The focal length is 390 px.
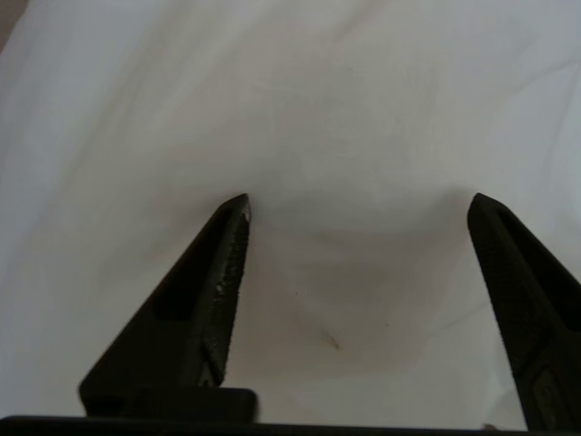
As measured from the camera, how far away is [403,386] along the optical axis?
0.487ft

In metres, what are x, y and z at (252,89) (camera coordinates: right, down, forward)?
(-0.013, -0.045, 0.139)

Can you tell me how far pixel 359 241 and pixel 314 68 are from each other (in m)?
0.062

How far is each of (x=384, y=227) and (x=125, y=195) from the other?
0.091m

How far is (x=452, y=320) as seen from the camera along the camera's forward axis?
146mm

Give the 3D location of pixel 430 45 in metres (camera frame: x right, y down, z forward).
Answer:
(0.048, -0.060, 0.132)

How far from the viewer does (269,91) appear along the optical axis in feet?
0.453

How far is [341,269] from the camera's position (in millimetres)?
143

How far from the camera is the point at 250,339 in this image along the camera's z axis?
0.153 m

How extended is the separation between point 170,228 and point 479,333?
0.123m

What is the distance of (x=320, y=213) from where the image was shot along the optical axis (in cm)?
13.9

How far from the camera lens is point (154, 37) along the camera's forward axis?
13.7 centimetres

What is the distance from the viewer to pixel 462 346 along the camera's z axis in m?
0.147

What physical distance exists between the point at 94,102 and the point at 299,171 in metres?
0.075
